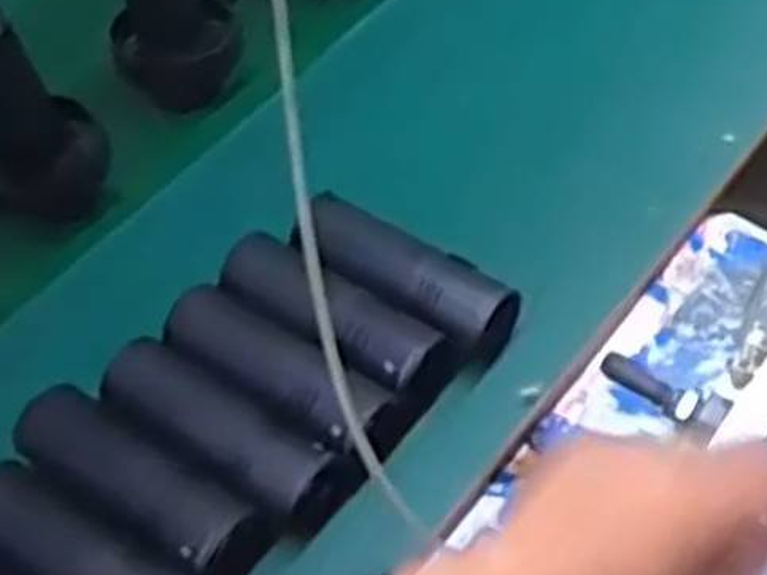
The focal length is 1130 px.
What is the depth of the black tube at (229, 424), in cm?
70.1
